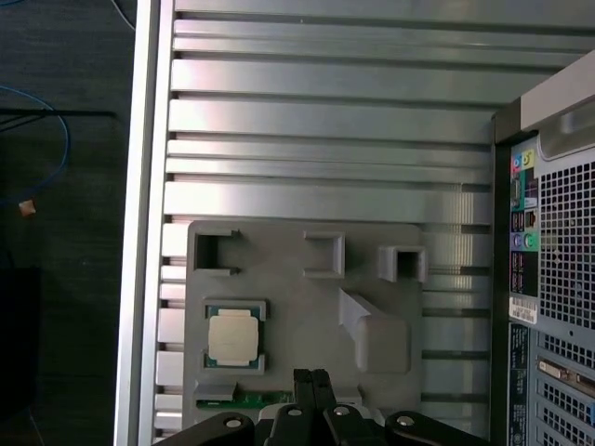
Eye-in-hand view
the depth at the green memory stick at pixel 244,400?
The camera is 316mm from the green memory stick at pixel 244,400.
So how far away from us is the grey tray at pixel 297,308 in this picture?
The camera is 337mm from the grey tray at pixel 297,308.
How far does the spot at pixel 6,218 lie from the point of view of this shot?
About 1198mm from the camera.
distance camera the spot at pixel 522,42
Close to 355mm.
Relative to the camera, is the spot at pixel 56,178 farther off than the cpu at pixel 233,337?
yes
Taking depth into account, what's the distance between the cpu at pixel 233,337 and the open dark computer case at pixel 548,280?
The distance is about 260mm.
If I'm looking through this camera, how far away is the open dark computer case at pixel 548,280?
That's 282mm.
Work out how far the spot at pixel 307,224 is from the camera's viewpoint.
The camera is 341mm from the spot at pixel 307,224.
